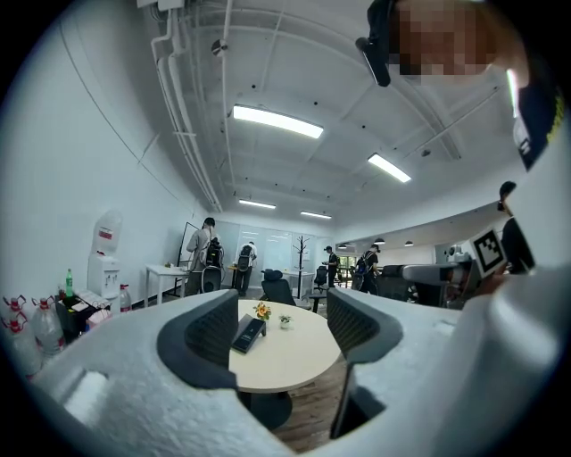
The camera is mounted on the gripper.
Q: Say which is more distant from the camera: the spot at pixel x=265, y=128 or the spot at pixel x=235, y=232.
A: spot at pixel x=235, y=232
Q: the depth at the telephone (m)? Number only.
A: 0.53
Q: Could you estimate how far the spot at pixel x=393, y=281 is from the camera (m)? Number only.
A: 1.60
